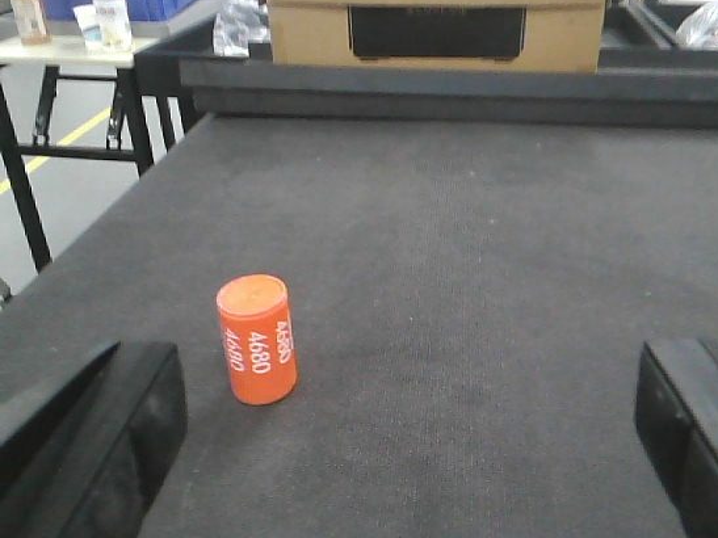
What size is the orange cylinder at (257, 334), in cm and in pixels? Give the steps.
Real size ≈ 9.1 cm
Endpoints: (248, 275), (268, 404)
Size in pixels = √((268 − 248)² + (404 − 275)²) = 131 px
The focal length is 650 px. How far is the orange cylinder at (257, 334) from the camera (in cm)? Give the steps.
Depth = focal length × real size / size in pixels = 650 × 9.1 / 131 = 45.2 cm
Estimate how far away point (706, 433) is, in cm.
8.7
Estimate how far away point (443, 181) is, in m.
0.77
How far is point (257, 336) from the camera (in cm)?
43.2
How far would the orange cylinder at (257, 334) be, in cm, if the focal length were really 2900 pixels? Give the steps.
Depth = focal length × real size / size in pixels = 2900 × 9.1 / 131 = 201.5 cm
